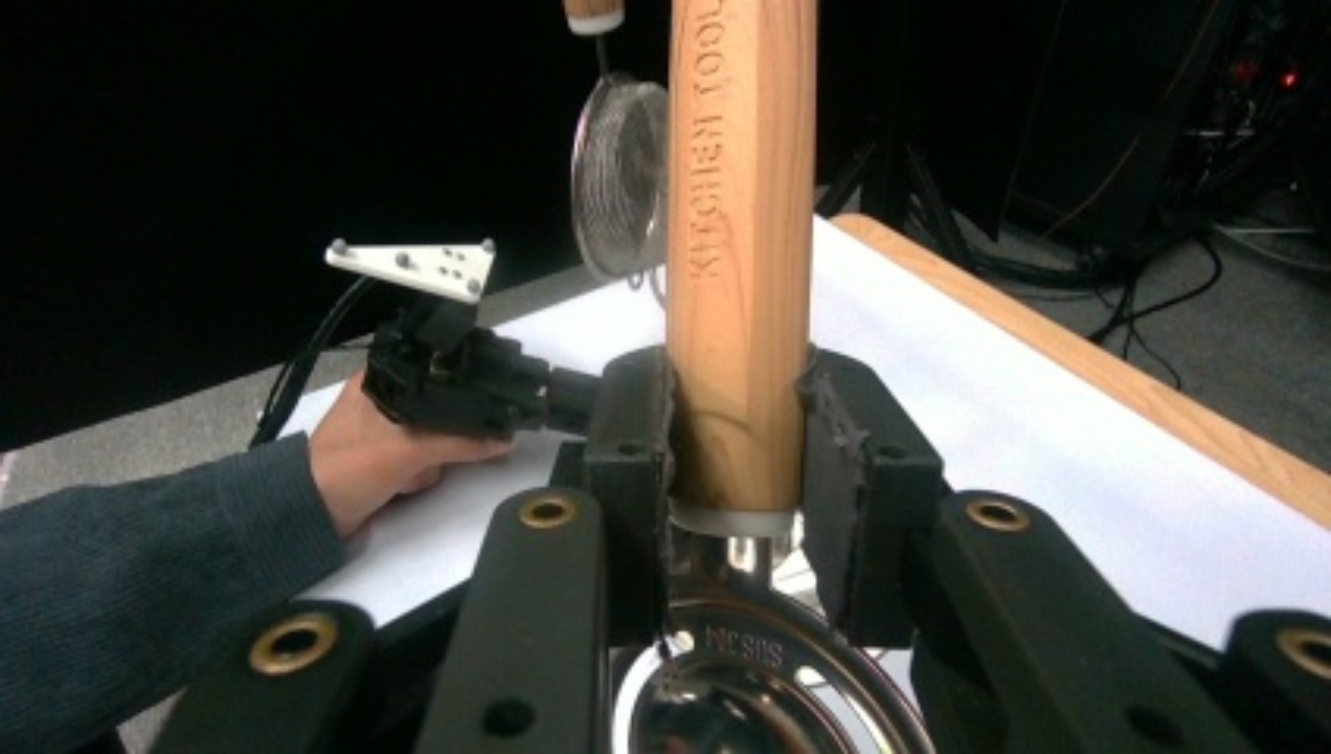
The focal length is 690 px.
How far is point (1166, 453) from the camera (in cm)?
40.1
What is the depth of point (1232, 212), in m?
1.661
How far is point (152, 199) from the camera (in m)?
1.054
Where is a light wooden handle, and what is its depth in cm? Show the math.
Location: (742, 39)
Endpoints: (671, 254), (809, 256)
Size in the image = sqrt((809 - 671)**2 + (256 - 254)**2) = 138 px
Real size ~ 2.0 cm
Depth = focal length * real size / size in the image = 690 * 2.0 / 138 = 10.0 cm
